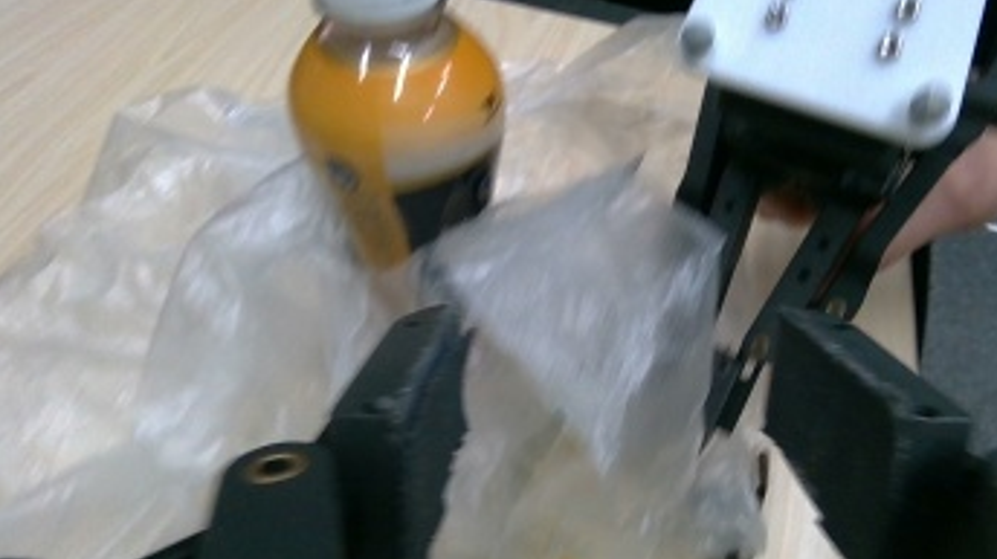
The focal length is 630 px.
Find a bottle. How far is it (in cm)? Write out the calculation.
Pixel: (392, 79)
Edges: (304, 143), (483, 48)
Span in the image = sqrt((483 - 304)^2 + (143 - 48)^2) = 203 px
True span: about 5.6 cm
Distance = focal length * true span / span in the image = 630 * 5.6 / 203 = 17.4 cm
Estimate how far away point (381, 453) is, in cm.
7.4
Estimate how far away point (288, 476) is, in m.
0.068
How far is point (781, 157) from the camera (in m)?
0.176
